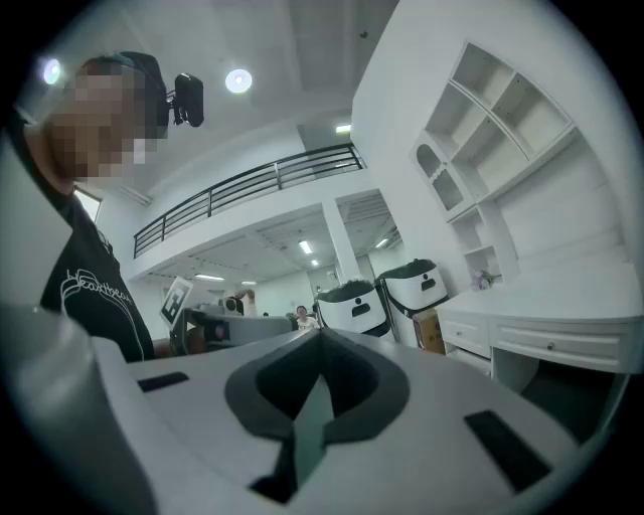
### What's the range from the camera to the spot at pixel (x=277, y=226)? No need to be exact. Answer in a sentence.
Judging by eye, the spot at pixel (x=277, y=226) is 10 feet from the camera.

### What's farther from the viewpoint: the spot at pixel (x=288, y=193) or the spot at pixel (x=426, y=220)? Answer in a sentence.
Ranking the spot at pixel (x=288, y=193) and the spot at pixel (x=426, y=220) by depth, the farther comes out as the spot at pixel (x=288, y=193).

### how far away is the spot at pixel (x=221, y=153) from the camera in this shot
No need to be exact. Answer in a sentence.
Looking through the camera, the spot at pixel (x=221, y=153) is about 10 feet away.

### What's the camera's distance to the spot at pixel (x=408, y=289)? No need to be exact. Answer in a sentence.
The camera is separated from the spot at pixel (x=408, y=289) by 4 feet.

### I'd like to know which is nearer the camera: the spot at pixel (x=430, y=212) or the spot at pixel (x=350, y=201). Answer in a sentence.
Of the spot at pixel (x=430, y=212) and the spot at pixel (x=350, y=201), the one in front from the camera's view is the spot at pixel (x=430, y=212).

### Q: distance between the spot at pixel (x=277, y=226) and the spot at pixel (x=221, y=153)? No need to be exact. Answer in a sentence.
The real-world distance between the spot at pixel (x=277, y=226) and the spot at pixel (x=221, y=153) is approximately 8 feet.

